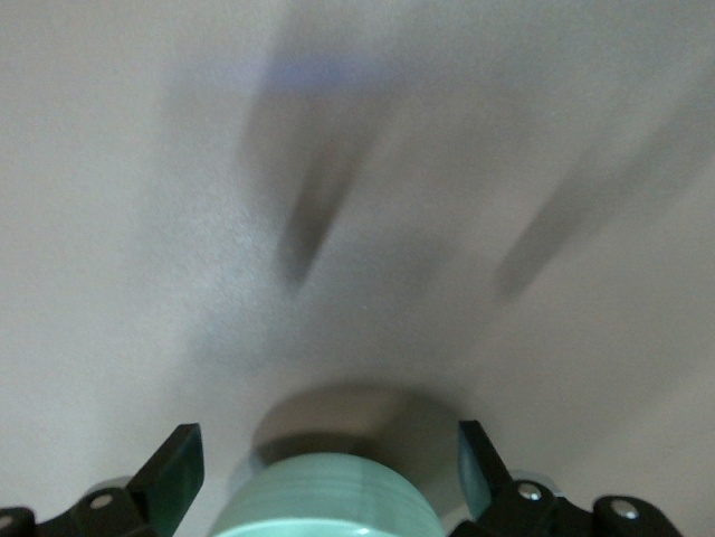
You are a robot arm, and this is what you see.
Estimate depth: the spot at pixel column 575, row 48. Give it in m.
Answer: 0.136 metres
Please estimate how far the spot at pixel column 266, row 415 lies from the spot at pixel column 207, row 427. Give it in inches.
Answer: 1.4 inches
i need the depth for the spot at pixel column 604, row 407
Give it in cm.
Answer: 21.6 centimetres
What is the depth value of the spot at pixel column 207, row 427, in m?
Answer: 0.235 metres
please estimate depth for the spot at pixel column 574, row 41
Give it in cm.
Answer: 13.5 centimetres
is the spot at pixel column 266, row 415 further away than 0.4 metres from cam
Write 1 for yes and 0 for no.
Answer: 0
